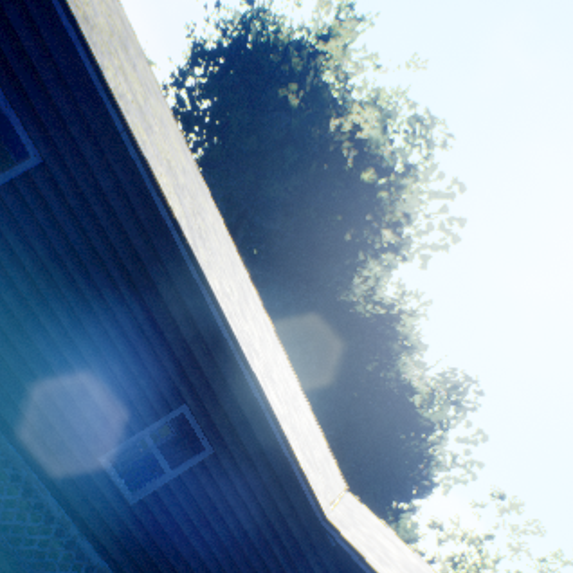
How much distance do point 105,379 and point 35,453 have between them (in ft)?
4.96

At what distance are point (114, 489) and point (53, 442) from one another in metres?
1.28

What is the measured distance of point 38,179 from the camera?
727 cm

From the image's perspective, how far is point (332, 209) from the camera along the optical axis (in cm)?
4102

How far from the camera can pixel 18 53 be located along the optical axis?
275 inches

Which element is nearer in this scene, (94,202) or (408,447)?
(94,202)

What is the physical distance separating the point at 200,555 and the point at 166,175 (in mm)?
6314

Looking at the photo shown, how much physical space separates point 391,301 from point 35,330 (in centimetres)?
4002

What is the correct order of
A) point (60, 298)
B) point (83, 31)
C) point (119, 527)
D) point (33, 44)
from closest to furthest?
point (83, 31) < point (33, 44) < point (60, 298) < point (119, 527)

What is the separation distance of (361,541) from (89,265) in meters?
5.99

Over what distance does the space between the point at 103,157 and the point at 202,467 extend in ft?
16.2

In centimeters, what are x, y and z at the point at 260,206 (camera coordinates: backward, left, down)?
(-4237, 213, -535)

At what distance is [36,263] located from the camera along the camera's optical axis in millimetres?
7406

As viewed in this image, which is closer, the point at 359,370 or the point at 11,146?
the point at 11,146

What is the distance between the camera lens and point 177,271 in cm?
829

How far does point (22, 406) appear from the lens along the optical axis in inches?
299

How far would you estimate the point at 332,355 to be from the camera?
1683 inches

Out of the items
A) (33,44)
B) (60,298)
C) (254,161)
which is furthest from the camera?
(254,161)

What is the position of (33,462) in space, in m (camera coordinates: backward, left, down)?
(-7.78, 3.73, 2.58)

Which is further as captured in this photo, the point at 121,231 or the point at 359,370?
the point at 359,370

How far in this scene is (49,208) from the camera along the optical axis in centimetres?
738

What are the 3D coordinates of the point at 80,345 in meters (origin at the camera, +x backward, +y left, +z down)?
(-7.82, 2.94, 0.83)

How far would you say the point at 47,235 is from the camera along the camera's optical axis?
7.42m
